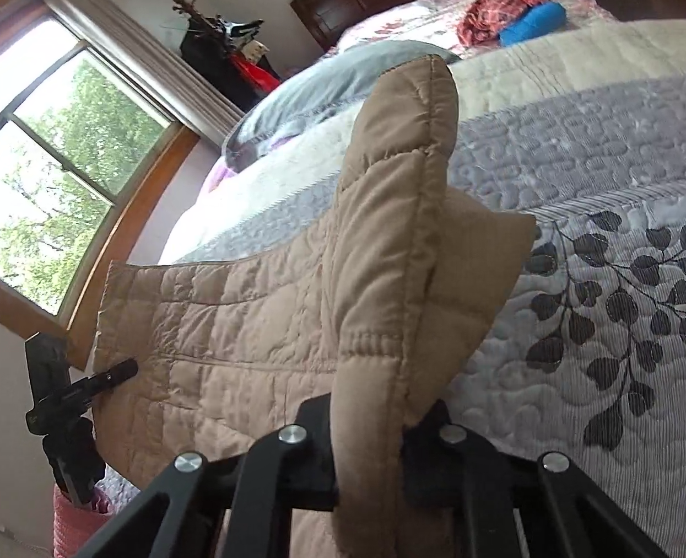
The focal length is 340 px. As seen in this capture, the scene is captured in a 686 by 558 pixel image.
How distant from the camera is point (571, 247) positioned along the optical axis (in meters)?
0.200

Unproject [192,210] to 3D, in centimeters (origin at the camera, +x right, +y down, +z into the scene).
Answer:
(-43.0, -19.4, 88.0)

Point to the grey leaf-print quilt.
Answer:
(675, 346)

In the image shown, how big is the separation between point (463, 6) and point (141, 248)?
2.182 meters

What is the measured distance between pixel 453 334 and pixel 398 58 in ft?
2.830

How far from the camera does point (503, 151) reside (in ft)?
0.924

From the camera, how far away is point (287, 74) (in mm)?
2327

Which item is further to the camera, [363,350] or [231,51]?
[231,51]

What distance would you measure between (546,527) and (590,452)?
135 millimetres

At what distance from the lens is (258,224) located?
518 millimetres

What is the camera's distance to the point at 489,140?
300mm

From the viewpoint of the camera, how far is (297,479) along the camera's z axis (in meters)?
0.067

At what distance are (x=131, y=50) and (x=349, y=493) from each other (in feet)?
7.278

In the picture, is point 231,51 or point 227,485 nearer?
point 227,485

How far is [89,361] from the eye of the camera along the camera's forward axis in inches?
46.11

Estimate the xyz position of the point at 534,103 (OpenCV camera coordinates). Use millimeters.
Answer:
(201, -192, 286)

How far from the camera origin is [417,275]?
0.278 feet

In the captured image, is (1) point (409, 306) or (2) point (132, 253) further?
(2) point (132, 253)
